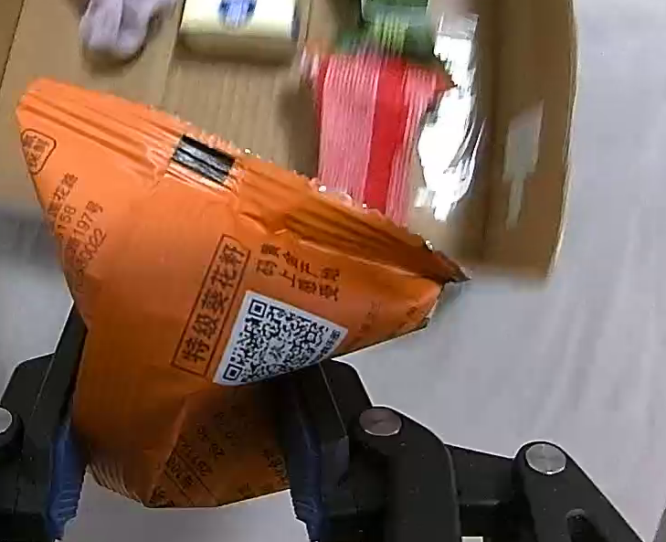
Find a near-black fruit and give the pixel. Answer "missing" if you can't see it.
missing

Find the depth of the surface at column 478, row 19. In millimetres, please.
Close to 321 mm.

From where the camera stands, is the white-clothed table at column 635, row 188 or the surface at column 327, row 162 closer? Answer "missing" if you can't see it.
The surface at column 327, row 162 is closer to the camera.

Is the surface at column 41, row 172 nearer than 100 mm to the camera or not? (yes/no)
Yes.

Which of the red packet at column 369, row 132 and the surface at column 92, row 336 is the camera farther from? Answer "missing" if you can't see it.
The red packet at column 369, row 132 sits farther back.

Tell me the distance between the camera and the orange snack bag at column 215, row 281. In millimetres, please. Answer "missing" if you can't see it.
Around 76 mm.

